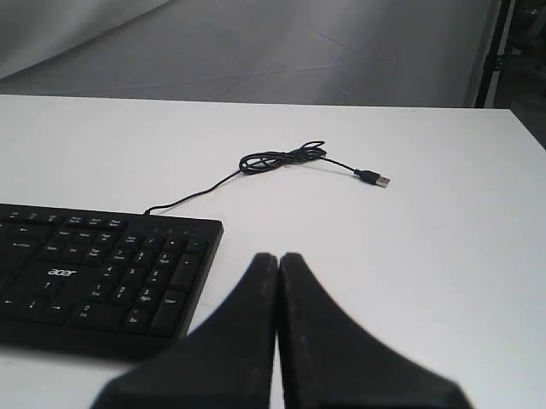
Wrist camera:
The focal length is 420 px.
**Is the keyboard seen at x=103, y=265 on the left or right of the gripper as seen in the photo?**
Hmm, left.

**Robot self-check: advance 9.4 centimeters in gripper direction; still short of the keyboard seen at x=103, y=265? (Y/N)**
Y

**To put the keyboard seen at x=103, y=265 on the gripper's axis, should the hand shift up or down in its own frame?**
The gripper should go down.

